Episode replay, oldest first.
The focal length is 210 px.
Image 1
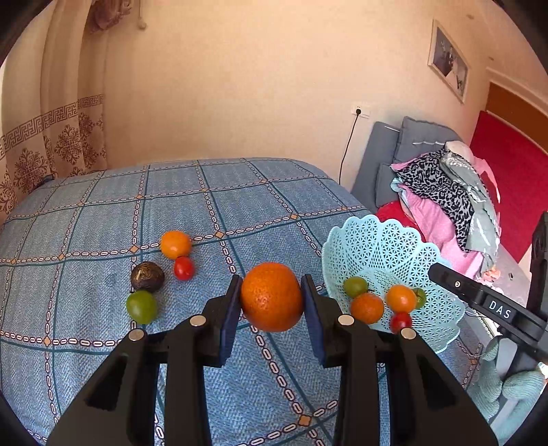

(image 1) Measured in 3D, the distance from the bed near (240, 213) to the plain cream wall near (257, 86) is 915 mm.
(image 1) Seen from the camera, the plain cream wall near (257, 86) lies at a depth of 924 mm.
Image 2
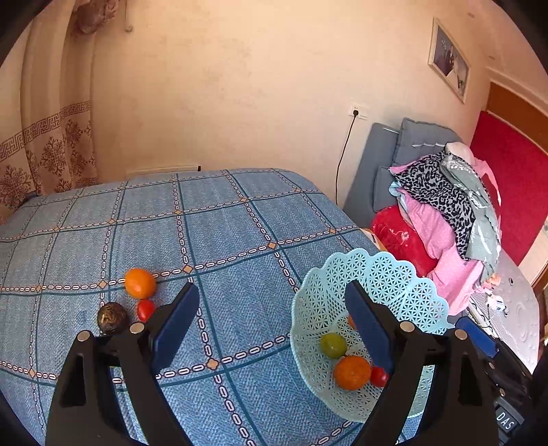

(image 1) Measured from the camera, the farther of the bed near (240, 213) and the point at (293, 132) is the point at (293, 132).
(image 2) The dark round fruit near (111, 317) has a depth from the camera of 162 mm.
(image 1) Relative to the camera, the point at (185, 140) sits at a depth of 969 mm.
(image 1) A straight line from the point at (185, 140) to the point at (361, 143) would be 1199 mm long.
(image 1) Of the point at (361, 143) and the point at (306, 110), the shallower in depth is the point at (306, 110).
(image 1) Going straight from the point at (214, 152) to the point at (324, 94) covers 742 mm.
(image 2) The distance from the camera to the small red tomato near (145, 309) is 184 mm.
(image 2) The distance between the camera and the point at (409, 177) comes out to 1186 mm.
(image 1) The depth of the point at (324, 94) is 1065 mm.
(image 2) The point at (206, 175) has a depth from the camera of 472 mm.
